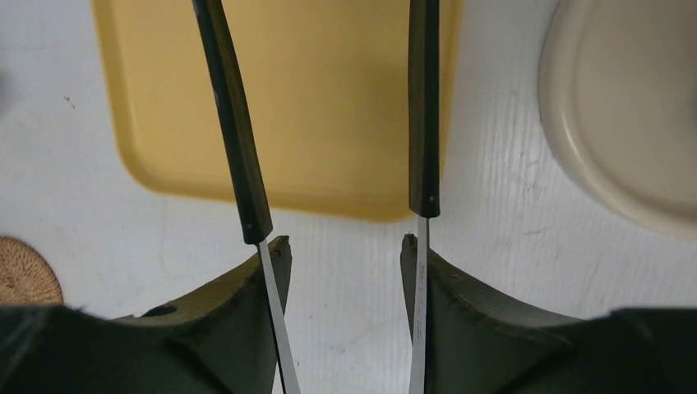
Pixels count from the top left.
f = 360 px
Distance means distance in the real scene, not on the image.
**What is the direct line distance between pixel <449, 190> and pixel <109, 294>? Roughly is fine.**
roughly 30 cm

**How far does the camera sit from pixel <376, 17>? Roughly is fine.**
roughly 19 cm

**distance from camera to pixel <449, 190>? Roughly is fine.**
roughly 21 cm

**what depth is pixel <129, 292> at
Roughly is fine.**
roughly 31 cm

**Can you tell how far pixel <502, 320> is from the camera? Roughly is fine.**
roughly 6 cm

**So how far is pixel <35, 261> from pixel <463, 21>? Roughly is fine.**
roughly 40 cm

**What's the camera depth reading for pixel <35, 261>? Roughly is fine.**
roughly 32 cm

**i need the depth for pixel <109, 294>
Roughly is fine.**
roughly 31 cm

